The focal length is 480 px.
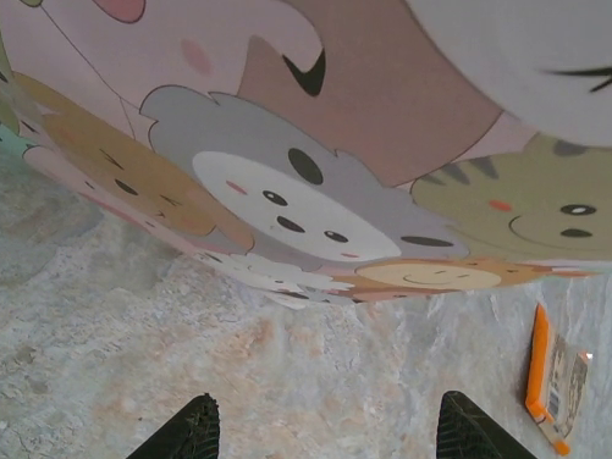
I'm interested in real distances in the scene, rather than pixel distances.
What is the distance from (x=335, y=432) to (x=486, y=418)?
7.64 inches

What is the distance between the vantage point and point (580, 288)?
1.516ft

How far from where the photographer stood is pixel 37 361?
18.3cm

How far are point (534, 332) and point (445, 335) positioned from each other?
11.9 cm

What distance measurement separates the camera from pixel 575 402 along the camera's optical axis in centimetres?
38.4

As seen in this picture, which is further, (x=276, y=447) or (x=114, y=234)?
(x=276, y=447)

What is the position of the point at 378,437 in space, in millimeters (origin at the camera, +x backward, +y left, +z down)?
(-270, -42, 121)

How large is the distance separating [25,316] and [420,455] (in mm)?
232

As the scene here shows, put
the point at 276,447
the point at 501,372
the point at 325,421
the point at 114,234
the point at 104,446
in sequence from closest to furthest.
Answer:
the point at 104,446 → the point at 114,234 → the point at 276,447 → the point at 325,421 → the point at 501,372

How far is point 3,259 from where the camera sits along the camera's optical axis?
0.18 metres

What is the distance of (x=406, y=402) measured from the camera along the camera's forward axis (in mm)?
290

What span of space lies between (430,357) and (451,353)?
23mm

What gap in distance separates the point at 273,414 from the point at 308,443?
27 mm

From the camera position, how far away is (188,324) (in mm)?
221

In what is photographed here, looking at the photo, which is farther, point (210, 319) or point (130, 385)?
point (210, 319)

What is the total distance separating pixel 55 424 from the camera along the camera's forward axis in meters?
0.18

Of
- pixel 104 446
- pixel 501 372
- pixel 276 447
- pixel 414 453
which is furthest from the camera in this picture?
pixel 501 372

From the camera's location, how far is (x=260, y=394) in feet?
0.77

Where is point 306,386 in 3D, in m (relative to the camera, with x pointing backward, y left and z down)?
(-0.250, 0.000, 0.083)

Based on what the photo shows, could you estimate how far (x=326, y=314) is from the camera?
270 mm

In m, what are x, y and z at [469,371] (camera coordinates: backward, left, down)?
(-0.333, -0.117, 0.102)

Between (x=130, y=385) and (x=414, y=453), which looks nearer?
(x=130, y=385)

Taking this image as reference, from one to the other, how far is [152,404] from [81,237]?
0.253ft
